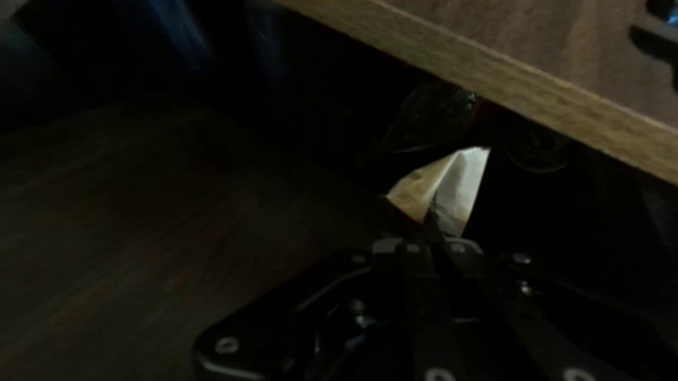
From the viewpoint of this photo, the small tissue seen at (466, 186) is 14.9 cm away.
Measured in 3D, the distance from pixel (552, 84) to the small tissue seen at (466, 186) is 5.0 cm.
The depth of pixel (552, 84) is 11.0 cm.
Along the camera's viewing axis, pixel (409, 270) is 10.8 cm out.
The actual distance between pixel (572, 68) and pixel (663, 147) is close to 3.3 cm.
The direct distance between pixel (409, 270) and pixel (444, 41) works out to 6.8 cm.
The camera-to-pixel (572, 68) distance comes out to 11.0 cm.
